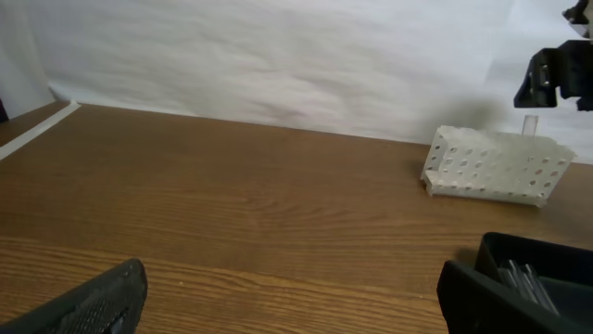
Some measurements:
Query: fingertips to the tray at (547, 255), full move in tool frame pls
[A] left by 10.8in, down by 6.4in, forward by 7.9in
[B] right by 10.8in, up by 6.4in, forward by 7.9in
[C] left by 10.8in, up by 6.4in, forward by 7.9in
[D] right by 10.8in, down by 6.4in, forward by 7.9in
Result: D
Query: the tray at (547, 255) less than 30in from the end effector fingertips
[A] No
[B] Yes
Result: B
